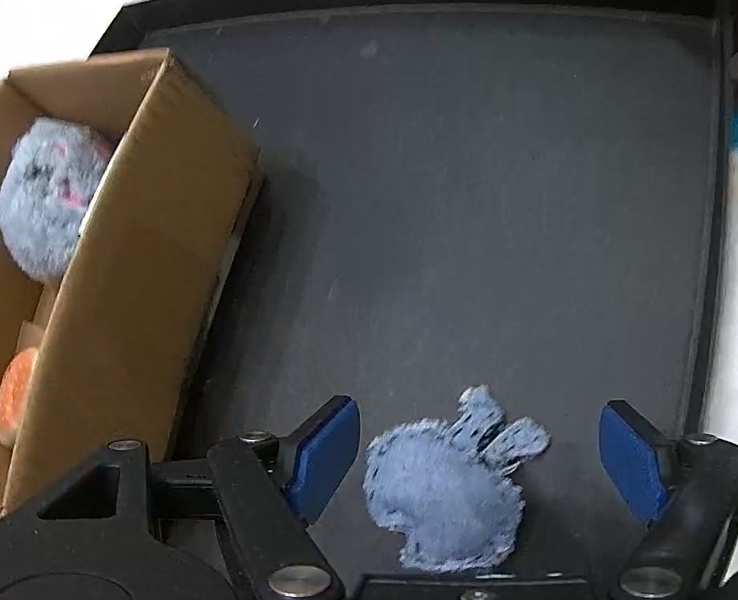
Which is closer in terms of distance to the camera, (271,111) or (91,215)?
(91,215)

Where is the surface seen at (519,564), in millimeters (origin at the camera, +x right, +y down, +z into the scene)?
(53, 101, 205)

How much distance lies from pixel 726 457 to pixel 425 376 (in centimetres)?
16.6

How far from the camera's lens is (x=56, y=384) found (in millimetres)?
204

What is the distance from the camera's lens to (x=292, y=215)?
0.971 ft

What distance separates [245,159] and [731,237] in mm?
219

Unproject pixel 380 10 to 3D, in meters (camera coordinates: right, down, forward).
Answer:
(0.002, -0.170, 0.322)

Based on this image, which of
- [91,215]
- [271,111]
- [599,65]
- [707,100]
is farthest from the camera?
[271,111]

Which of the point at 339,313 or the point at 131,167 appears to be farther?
the point at 339,313

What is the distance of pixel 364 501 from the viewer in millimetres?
236

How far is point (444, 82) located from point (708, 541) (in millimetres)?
269

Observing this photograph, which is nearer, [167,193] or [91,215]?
[91,215]

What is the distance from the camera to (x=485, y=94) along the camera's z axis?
0.276m

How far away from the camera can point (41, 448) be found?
0.653 feet

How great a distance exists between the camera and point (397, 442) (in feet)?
0.745

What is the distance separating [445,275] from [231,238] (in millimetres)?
105

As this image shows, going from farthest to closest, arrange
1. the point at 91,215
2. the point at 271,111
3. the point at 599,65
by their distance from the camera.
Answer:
the point at 271,111 > the point at 599,65 > the point at 91,215

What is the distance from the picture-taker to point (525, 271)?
24.1cm

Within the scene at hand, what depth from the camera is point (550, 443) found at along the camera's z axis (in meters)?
0.215

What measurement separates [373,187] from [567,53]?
0.119 meters

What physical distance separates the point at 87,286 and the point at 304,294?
0.339 feet

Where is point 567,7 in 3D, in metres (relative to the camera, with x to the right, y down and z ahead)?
(0.100, -0.154, 0.272)

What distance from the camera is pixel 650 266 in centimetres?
22.1
